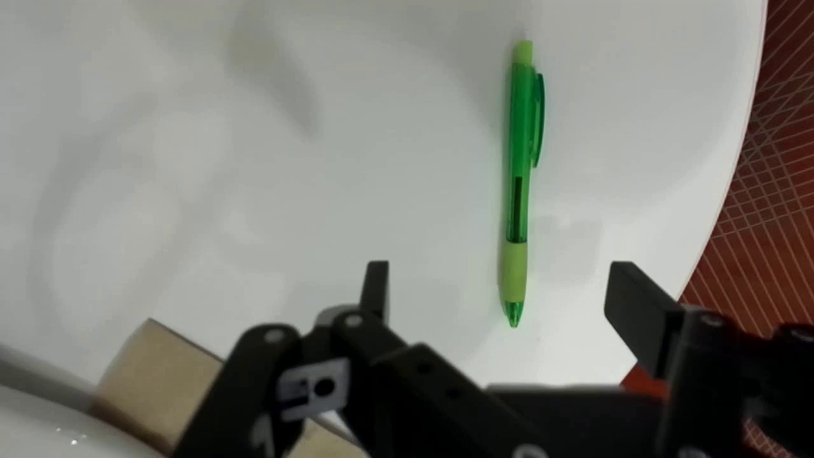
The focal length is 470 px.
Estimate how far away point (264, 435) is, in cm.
8.5
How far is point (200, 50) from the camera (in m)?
0.199
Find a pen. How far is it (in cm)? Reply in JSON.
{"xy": [521, 139], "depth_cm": 21.2}
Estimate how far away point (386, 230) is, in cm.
23.0
